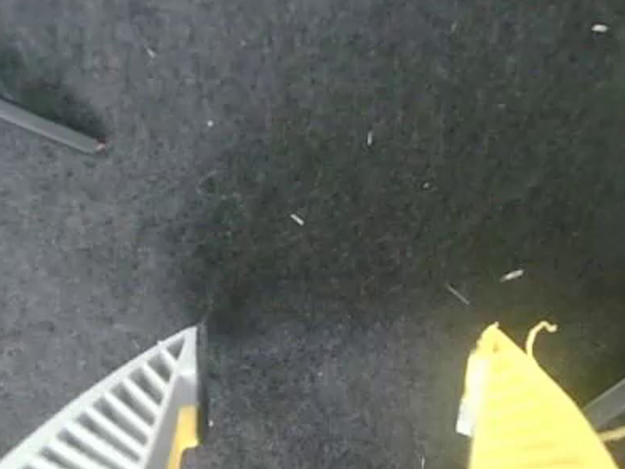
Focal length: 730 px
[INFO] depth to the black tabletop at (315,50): 11.4 cm.
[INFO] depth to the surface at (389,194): 12.2 cm.
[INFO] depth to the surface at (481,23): 11.4 cm.
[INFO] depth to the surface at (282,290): 12.6 cm.
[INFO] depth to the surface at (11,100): 11.4 cm.
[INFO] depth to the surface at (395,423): 13.7 cm.
